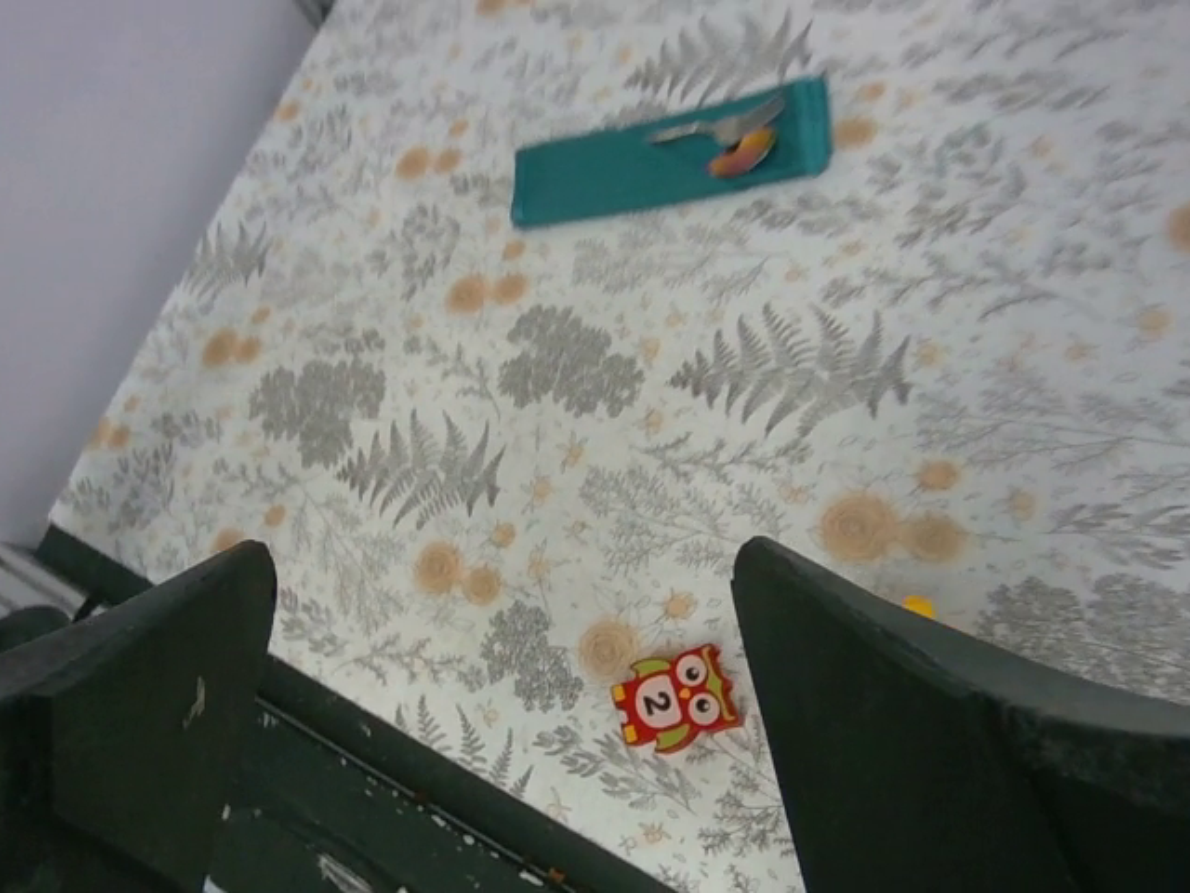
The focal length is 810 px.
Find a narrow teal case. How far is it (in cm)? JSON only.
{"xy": [595, 175], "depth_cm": 65.6}
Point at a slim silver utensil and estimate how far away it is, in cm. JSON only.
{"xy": [744, 121], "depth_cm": 61.8}
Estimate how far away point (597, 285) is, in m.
0.63
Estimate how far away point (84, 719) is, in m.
0.08
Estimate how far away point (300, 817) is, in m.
0.57
